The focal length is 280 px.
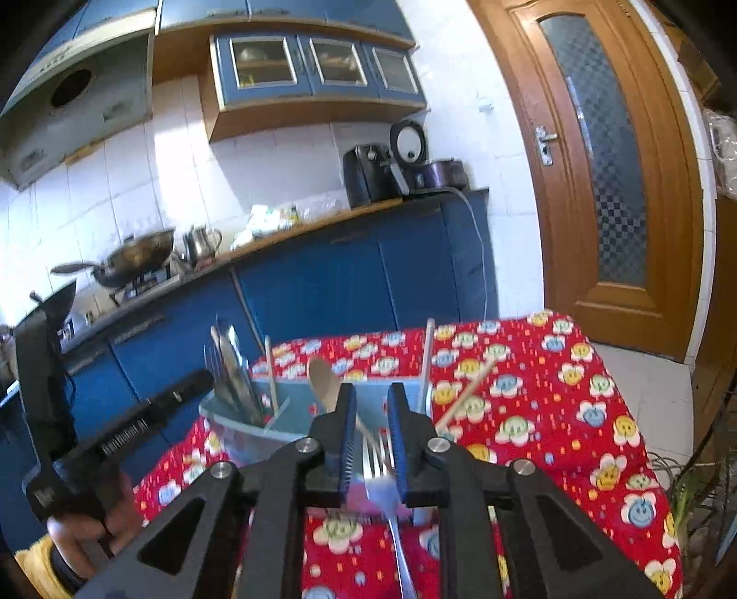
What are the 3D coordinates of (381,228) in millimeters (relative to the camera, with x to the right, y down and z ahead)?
(39, -305, 911)

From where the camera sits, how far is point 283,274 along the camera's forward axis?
0.73 meters

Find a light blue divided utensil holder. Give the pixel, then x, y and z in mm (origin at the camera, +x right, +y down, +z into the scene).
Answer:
(295, 406), at (-66, 77, 239)

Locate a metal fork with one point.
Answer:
[383,479]

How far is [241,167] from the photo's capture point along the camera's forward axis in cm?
101.7

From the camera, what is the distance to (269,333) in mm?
734

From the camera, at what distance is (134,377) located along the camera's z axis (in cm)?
50.8

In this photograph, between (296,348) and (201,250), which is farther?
(201,250)

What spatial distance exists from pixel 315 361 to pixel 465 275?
1.19m

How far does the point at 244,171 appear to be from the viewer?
1033 mm

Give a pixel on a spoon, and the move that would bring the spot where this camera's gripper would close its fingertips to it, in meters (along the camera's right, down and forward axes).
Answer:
(325,383), offset (-0.033, 0.009, 0.069)

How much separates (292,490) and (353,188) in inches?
49.96

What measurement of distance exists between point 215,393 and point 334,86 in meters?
1.23

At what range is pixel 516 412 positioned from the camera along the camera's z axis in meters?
0.25

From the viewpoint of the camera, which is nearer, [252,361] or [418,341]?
[418,341]

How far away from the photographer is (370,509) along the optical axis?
0.18 metres

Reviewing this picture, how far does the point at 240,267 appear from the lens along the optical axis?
0.65 metres

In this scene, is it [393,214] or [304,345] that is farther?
[393,214]

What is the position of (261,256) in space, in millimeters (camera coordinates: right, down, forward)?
(-279, -163, 682)

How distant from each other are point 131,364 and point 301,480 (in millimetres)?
714

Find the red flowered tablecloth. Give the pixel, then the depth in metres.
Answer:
[553,415], 0.230 metres
